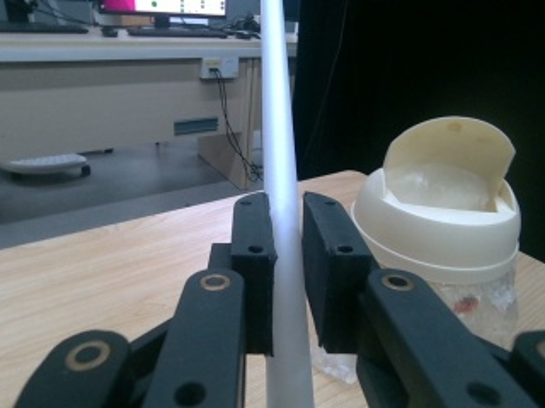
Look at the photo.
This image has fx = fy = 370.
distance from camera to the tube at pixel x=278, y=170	0.10 metres
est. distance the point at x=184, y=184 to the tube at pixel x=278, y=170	1.85 metres
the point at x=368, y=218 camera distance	0.31 metres
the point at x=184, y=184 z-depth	1.89 metres
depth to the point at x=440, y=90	1.16 metres
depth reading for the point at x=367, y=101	1.48 metres
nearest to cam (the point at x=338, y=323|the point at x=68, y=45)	The point at x=338, y=323
